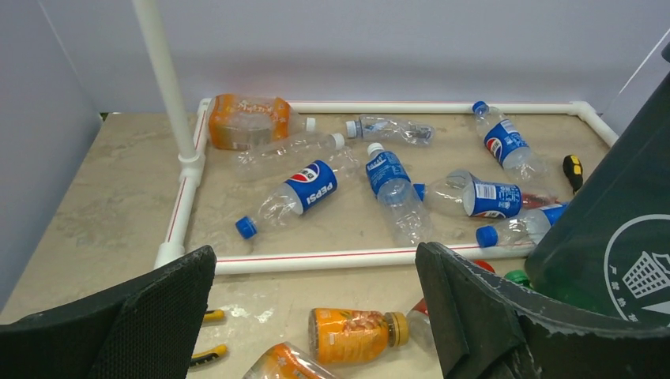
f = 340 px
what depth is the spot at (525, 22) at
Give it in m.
The depth of the spot at (525, 22) is 0.672 m.
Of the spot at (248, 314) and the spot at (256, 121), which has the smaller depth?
When the spot at (248, 314) and the spot at (256, 121) are compared by distance to the camera, the closer is the spot at (248, 314).
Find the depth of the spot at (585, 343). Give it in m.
The photo places the spot at (585, 343) at a depth of 0.053 m.
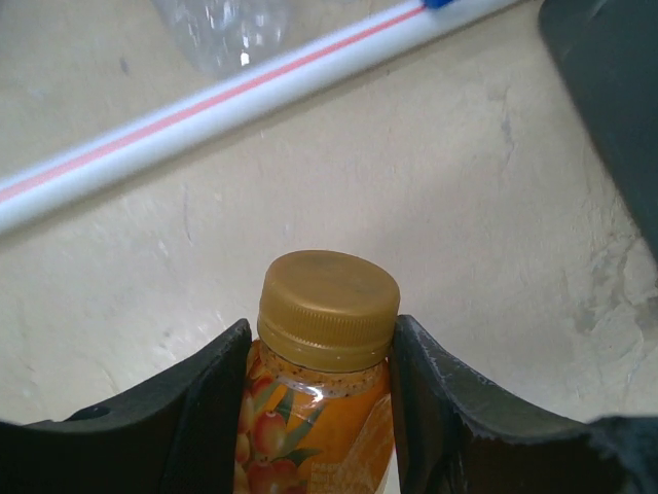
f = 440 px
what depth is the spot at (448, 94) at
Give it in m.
The depth of the spot at (448, 94) is 0.273 m.
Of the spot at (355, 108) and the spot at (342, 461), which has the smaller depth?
When the spot at (355, 108) and the spot at (342, 461) are compared by distance to the camera, the closer is the spot at (342, 461).
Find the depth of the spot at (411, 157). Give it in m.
The photo places the spot at (411, 157) at a depth of 0.271 m.
